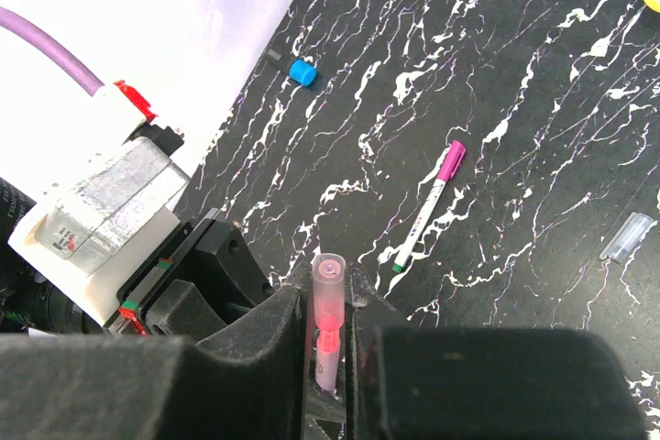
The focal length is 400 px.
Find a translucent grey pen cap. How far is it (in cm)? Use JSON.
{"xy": [636, 225], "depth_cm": 29.8}
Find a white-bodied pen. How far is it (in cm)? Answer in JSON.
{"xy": [456, 153], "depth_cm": 38.7}
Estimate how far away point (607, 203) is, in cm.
32.0
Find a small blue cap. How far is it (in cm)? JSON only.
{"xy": [302, 71], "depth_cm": 51.3}
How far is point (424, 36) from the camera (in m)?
0.45
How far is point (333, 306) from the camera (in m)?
0.15
